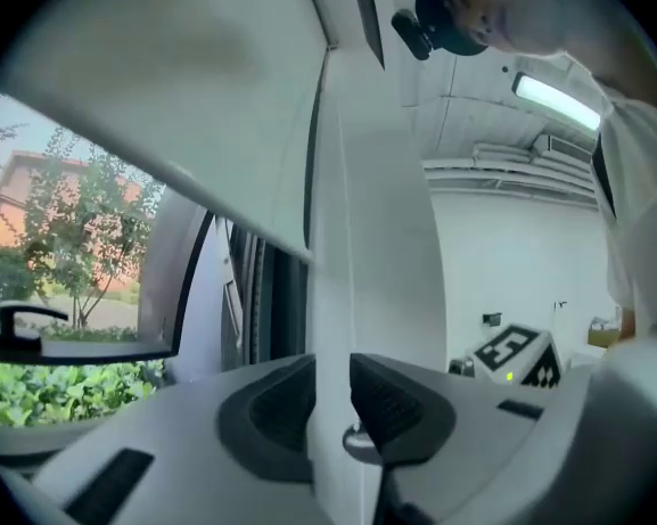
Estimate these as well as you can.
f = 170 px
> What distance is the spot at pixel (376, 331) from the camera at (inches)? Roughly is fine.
It's 10 inches away.
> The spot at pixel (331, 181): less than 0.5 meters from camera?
yes
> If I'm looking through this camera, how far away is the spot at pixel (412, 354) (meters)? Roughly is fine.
Approximately 0.23 meters.
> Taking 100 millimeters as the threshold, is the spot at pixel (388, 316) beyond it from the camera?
yes
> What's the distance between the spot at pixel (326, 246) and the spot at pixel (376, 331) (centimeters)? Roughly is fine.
I'd say 17 centimeters.
